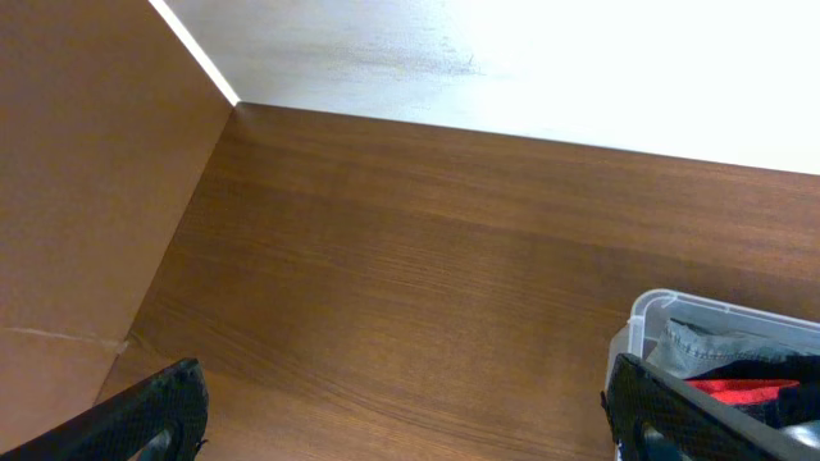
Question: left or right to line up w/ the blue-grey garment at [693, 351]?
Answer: right

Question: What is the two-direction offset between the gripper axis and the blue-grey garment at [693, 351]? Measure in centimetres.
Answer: 26.3 to the right and 19.8 down

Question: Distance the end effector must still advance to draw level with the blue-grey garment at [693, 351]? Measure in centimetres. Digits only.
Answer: 22.7

